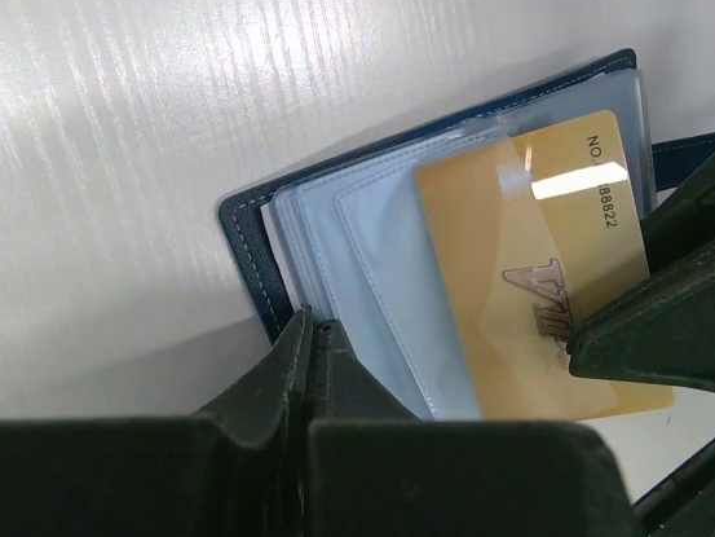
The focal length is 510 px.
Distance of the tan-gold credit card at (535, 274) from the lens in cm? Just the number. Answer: 14
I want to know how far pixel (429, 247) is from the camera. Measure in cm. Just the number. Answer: 15
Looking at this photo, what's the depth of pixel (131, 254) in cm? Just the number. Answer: 13
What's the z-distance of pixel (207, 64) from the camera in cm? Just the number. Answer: 13
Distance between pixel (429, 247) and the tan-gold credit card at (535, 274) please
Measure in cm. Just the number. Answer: 3
